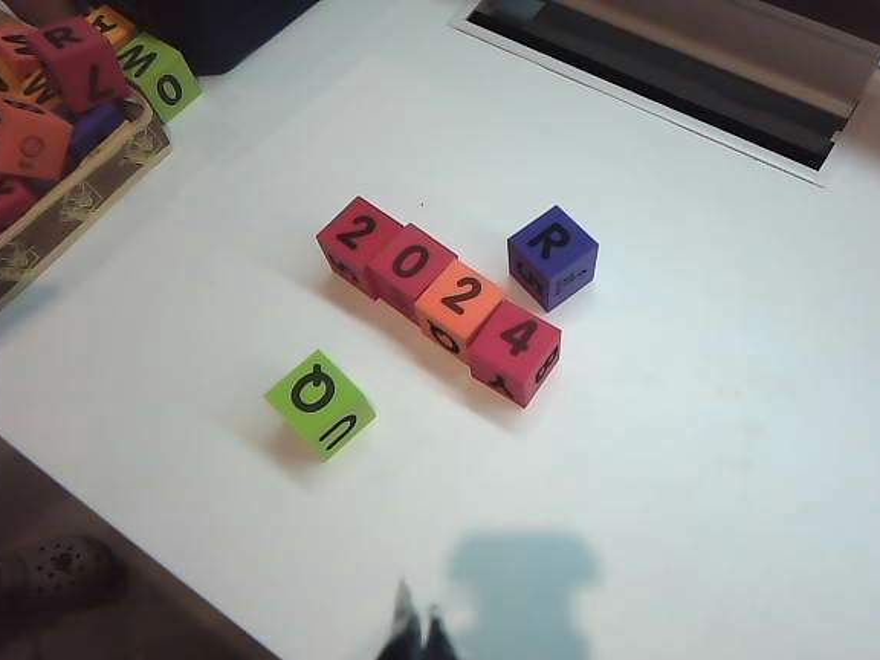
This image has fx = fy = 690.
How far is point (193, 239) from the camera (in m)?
0.615
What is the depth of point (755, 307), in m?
0.557
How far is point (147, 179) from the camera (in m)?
0.646
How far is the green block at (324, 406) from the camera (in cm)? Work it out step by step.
Physical span ≈ 6.4 cm
Edge pixels: (292, 372), (352, 436)
Span in pixels = √((352 − 292)² + (436 − 372)²) = 88 px
Depth = focal length × physical span / span in pixels = 690 × 6.4 / 88 = 50.2 cm
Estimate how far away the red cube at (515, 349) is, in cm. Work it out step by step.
Physical span ≈ 6.3 cm
Edge pixels: (493, 387), (535, 317)
Span in pixels = √((535 − 493)² + (387 − 317)²) = 82 px
Depth = focal length × physical span / span in pixels = 690 × 6.3 / 82 = 53.0 cm
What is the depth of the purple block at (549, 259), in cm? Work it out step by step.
Physical span ≈ 6.7 cm
Edge pixels: (518, 282), (585, 233)
Span in pixels = √((585 − 518)² + (282 − 233)²) = 83 px
Depth = focal length × physical span / span in pixels = 690 × 6.7 / 83 = 55.7 cm
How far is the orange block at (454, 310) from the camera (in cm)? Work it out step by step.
Physical span ≈ 6.3 cm
Edge pixels: (435, 341), (478, 274)
Span in pixels = √((478 − 435)² + (341 − 274)²) = 80 px
Depth = focal length × physical span / span in pixels = 690 × 6.3 / 80 = 54.3 cm
